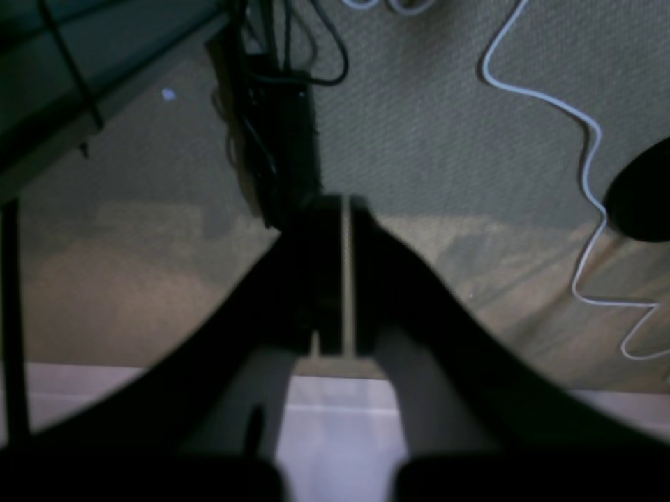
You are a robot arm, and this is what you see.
Quick check: how far is point (x=612, y=333) from point (x=523, y=212)? Answer in cm. Digits only.
47
I need to know which of point (x=532, y=29) and point (x=276, y=192) is farther from the camera.
point (x=276, y=192)
Is point (x=33, y=345) in excess of 40 centimeters from the lens? Write 1 for yes and 0 for no.
1
Can you measure point (x=532, y=29) to point (x=33, y=345)? Answer in cm. Digits only.
129
Work out which of point (x=563, y=219) and point (x=612, y=333) is closer to the camera.
point (x=563, y=219)
